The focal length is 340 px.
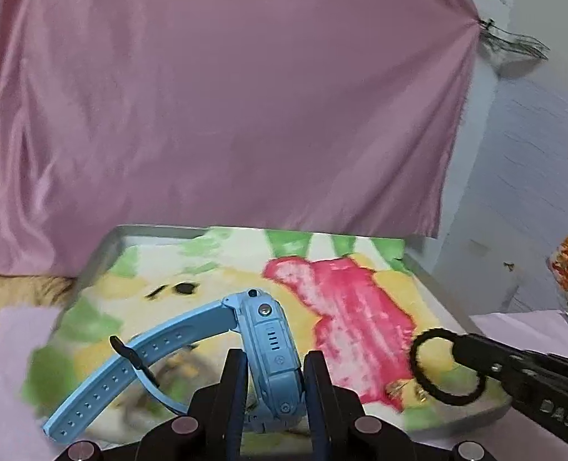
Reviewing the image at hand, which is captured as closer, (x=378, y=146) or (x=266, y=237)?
(x=266, y=237)

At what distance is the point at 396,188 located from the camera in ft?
3.61

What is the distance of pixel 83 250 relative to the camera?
678mm

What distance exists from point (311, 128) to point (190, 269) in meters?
0.73

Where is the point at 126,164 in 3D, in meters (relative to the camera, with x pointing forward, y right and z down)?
(0.803, -0.400, -0.178)

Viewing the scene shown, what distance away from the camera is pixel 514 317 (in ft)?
1.26

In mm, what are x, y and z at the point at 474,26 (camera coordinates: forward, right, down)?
(928, 674, -755)

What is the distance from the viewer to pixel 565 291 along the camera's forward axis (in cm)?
81.0

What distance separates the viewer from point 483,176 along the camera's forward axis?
1225mm

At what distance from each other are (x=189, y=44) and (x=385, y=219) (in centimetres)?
83.0

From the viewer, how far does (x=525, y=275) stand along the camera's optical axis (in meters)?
0.99

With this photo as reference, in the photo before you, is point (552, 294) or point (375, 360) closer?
point (375, 360)

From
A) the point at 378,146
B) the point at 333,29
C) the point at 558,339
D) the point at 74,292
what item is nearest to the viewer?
the point at 74,292

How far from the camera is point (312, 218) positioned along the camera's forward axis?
1044mm

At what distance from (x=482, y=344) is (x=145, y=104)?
2.852 ft

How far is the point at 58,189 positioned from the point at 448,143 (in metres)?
1.22

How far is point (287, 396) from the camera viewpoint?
0.10 m

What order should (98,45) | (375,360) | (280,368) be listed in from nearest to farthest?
(280,368), (375,360), (98,45)

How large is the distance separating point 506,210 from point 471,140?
31.9 cm

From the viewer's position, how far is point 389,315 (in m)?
0.33

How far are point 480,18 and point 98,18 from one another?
1.22 m

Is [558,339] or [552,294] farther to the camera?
[552,294]

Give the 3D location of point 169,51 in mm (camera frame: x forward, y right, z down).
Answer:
(760, -287, -470)
